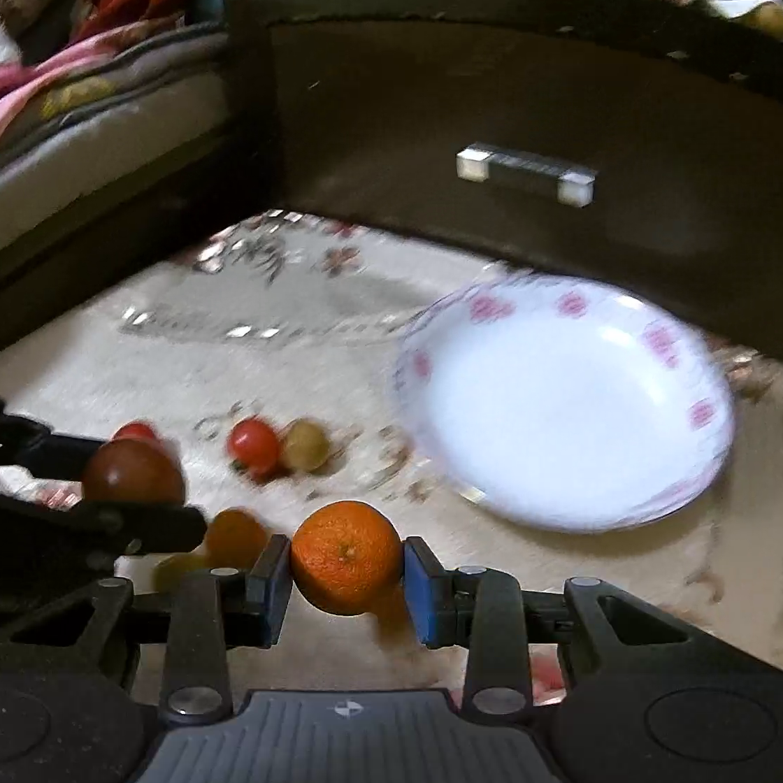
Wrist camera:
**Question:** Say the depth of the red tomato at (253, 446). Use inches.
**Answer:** 9.9 in

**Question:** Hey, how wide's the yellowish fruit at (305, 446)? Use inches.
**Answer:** 1.0 in

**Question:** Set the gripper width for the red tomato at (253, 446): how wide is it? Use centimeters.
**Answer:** 2.9 cm

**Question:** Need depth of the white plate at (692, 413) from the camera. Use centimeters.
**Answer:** 23.1 cm

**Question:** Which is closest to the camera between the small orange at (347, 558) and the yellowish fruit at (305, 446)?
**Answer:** the small orange

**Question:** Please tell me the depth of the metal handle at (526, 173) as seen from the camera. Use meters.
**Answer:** 0.290 m

